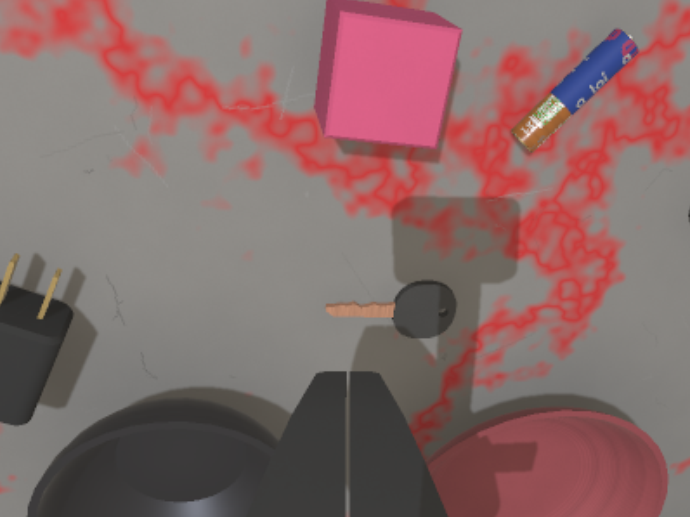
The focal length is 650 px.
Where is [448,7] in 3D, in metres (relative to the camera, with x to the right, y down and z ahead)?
(0.031, -0.075, 0.198)

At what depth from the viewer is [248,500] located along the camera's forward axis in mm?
269

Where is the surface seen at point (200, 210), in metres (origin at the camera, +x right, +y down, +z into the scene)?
(-0.047, -0.016, 0.218)

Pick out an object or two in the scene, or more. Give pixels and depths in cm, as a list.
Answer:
- block (384, 73): 17.2 cm
- key (410, 309): 24.4 cm
- charger (2, 349): 20.5 cm
- battery (576, 89): 20.4 cm
- bowl (149, 502): 26.9 cm

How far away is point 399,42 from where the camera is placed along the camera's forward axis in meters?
0.169

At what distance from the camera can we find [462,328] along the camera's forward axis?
0.255m

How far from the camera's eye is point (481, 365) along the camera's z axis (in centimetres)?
26.5

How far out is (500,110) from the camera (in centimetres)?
21.5

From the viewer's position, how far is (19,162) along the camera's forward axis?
203 millimetres

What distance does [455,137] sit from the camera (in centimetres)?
21.7

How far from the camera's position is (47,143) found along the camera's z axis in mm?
201
